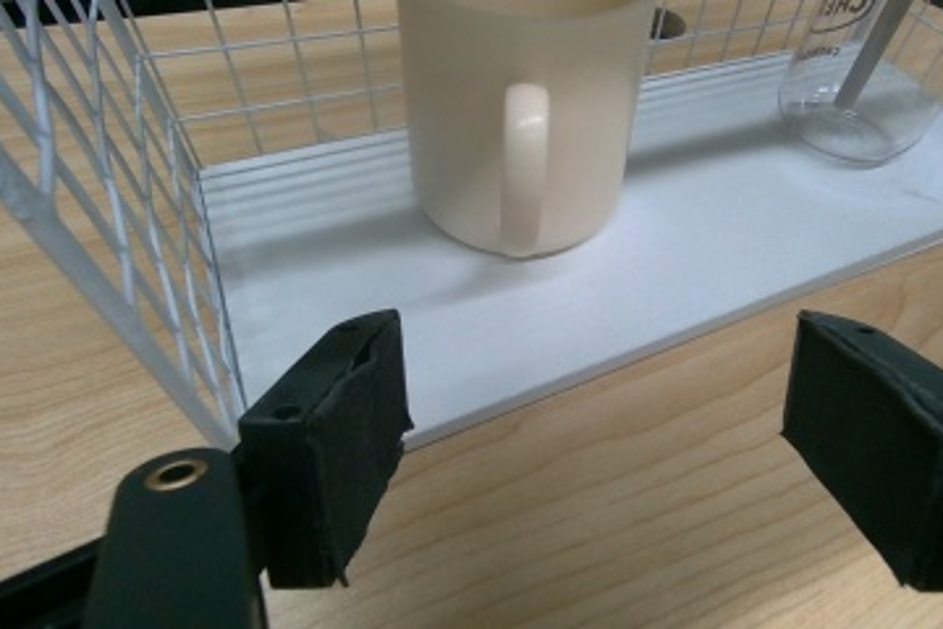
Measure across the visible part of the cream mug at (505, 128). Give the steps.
Actual size ~ 7.5 cm
Opposite edges: (409, 128), (629, 128)
Size in pixels = 629 - 409 = 220 px
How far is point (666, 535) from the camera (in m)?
0.17
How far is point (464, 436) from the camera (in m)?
0.19
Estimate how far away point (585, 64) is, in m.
0.16
